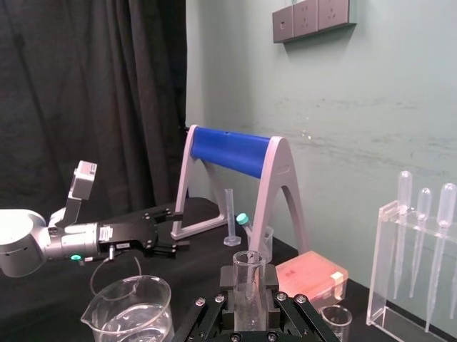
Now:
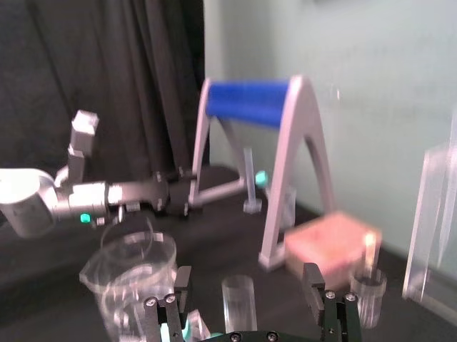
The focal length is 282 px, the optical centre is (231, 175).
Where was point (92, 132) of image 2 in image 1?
[92, 179]
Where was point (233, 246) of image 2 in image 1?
[215, 282]
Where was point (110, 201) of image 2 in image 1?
[101, 241]
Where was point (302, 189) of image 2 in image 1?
[276, 222]
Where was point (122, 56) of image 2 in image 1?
[107, 90]
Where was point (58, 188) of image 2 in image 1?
[52, 229]
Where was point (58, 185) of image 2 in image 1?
[52, 226]
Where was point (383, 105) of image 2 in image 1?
[348, 151]
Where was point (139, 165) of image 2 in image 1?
[117, 195]
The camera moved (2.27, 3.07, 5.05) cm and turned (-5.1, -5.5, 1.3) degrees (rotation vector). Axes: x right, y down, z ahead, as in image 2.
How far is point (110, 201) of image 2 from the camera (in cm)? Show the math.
Same point in image 1: (101, 241)
Lens distortion: small
With the camera's turn undone = (101, 241) rotated by (5.1, 5.5, -1.3) degrees = (136, 215)
Parallax in x = 136 - 110 = 26 px
Pixels from centre = 136 - 231 = -95 px
Depth = (focal length * move right - pixels from centre * move ahead) / parallax = (282 * 2.27 - (-95) * 5.05) / 26 = (640.14 - (-479.75)) / 26 = 1119.89 / 26 = 43.1 cm
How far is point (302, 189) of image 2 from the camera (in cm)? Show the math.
Same point in image 1: (276, 222)
Lens distortion: small
With the camera's turn undone = (276, 222) rotated by (5.1, 5.5, -1.3) degrees = (304, 196)
Parallax in y = 196 - 189 = 7 px, too small to triangulate
Estimated depth ~ 101.6 cm
